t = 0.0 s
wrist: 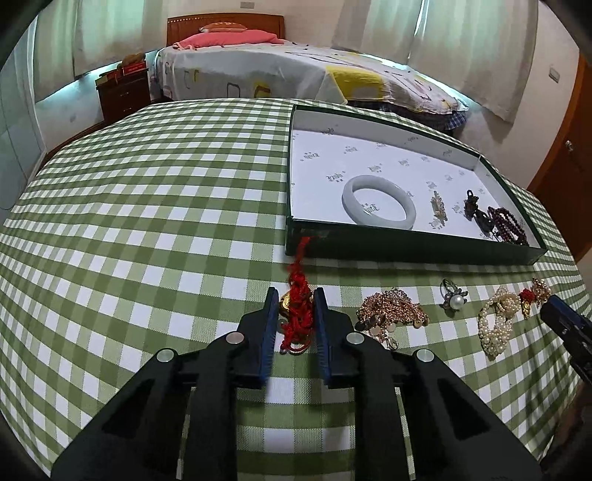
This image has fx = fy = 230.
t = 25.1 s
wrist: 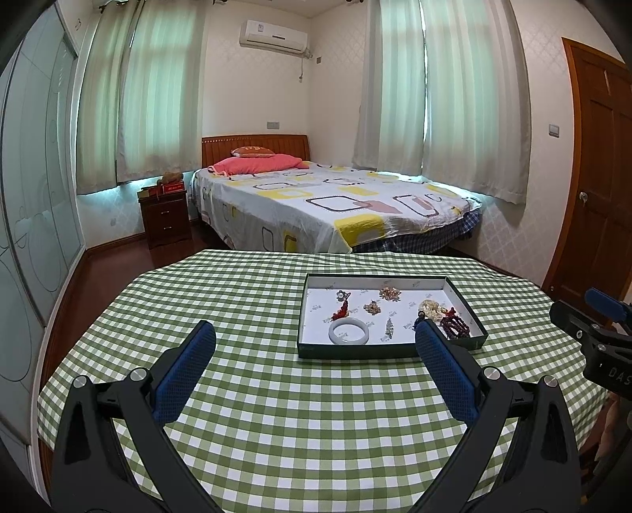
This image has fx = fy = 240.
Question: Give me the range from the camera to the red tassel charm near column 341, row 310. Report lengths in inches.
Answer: The depth is 17.4 inches.

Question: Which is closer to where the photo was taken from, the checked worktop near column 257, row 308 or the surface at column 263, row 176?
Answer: The checked worktop near column 257, row 308 is the nearer one.

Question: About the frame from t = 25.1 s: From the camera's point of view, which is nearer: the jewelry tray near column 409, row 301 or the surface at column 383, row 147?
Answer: I'd say the jewelry tray near column 409, row 301.

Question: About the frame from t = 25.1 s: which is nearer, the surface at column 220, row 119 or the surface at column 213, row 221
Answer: The surface at column 213, row 221 is closest.

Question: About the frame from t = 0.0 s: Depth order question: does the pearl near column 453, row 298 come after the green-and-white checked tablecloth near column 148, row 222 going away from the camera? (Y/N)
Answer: N.

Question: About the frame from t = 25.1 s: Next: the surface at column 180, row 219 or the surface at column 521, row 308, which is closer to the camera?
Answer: The surface at column 521, row 308.

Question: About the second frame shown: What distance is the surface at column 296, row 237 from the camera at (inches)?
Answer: I'd estimate 34.5 inches.

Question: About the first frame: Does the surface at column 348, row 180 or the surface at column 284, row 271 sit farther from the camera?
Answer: I'd go with the surface at column 348, row 180.

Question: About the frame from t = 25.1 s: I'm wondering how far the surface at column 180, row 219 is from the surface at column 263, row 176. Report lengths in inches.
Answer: It comes to 34.7 inches.

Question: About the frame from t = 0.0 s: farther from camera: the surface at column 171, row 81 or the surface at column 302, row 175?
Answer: That would be the surface at column 171, row 81.

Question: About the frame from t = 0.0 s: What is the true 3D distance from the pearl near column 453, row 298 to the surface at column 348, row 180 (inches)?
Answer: Roughly 5.6 inches.

